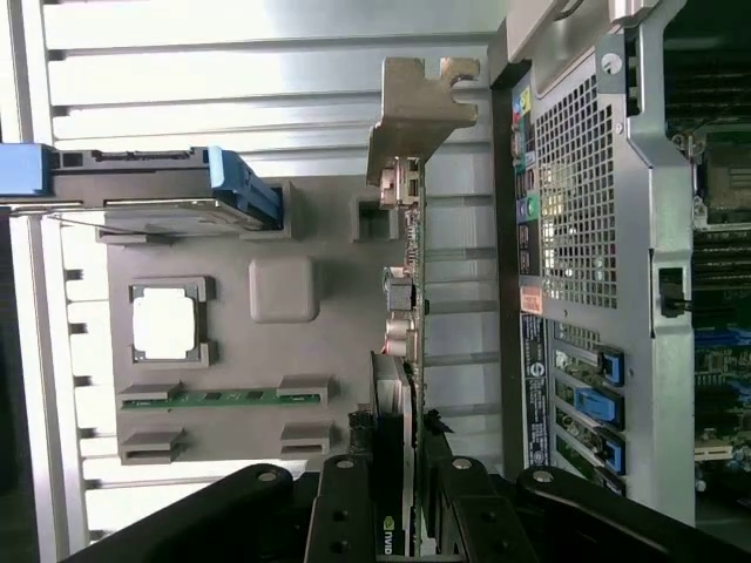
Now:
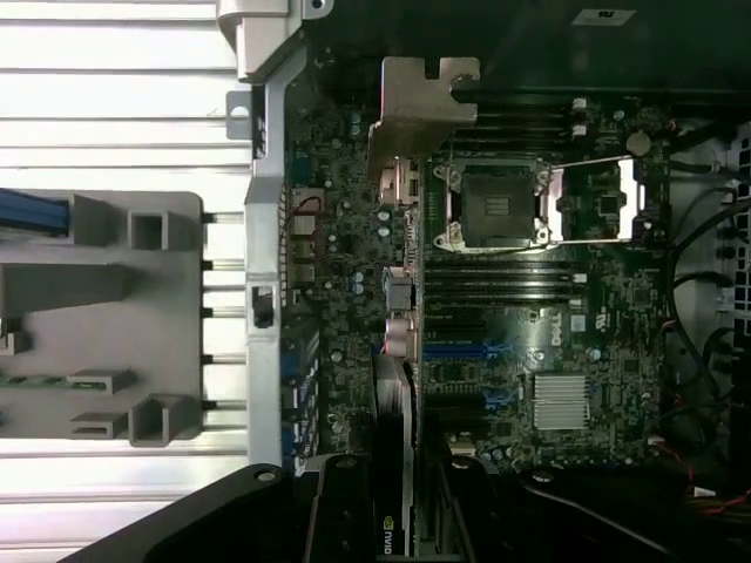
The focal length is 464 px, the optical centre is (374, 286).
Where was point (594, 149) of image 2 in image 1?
out of view
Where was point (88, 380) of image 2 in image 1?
[300, 392]
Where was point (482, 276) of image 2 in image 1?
[727, 255]
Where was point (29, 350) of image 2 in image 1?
[219, 361]
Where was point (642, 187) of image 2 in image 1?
out of view
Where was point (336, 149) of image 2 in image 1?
hidden
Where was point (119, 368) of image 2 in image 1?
[322, 377]
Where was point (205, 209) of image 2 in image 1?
hidden
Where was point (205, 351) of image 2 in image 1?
hidden
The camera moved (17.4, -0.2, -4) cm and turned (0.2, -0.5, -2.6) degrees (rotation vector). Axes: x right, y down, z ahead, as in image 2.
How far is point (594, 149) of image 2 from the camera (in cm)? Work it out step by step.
In image 1: out of view, so can't triangulate
Depth: about 37.0 cm
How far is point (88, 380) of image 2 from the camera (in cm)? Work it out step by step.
In image 1: (300, 392)
Lens distortion: small
With the camera's turn undone = (300, 392) rotated by (-0.2, 0.5, 2.6) degrees = (299, 390)
Shift in x = 299 - 88 = 211 px
Pixels from centre = 299 - 374 = -75 px
Depth = (focal length * move right - pixels from centre * move ahead) / shift = (464 * 17.4 - (-75) * (-4)) / 211 = (8073.6 - 300) / 211 = 7773.6 / 211 = 36.8 cm
